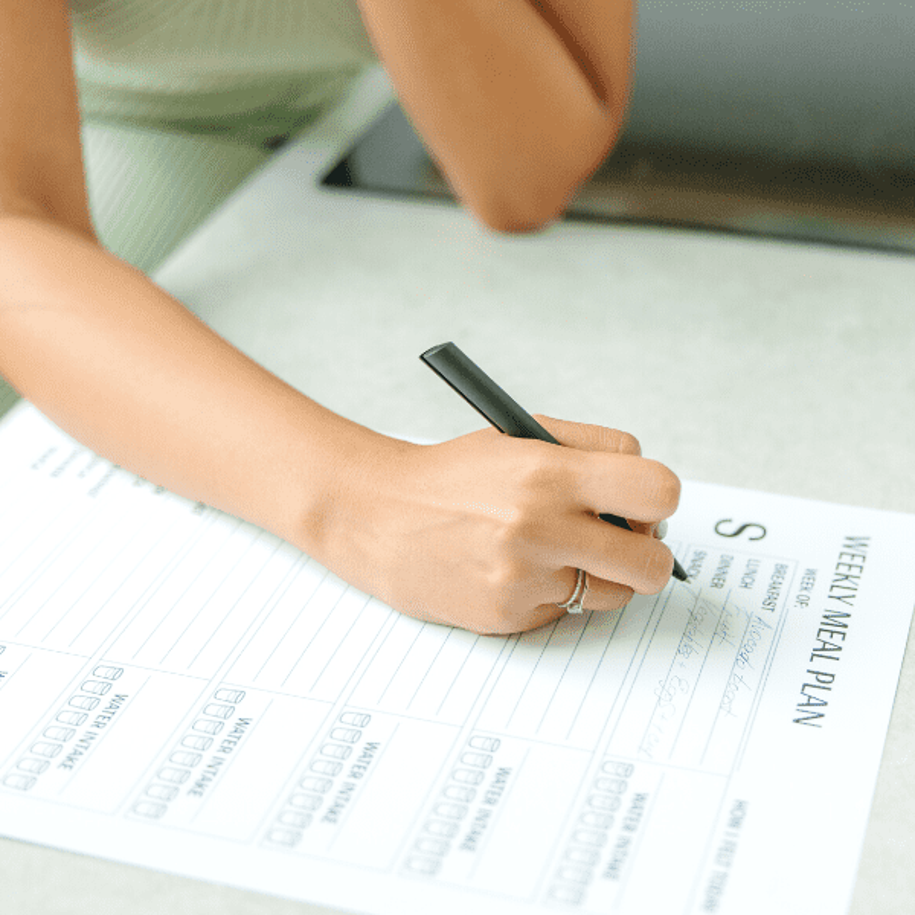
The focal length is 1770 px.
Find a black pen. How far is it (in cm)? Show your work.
Pixel: (499, 407)
Endpoints: (429, 349), (688, 578)
Span in pixels = sqrt((688 - 429)^2 + (578 - 349)^2) = 346 px
Real span: about 11.5 cm
Distance from the camera = focal length * real span / span in pixels = 1770 * 11.5 / 346 = 58.8 cm
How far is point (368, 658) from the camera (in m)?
0.588
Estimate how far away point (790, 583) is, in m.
0.606
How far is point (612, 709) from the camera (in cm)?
56.1
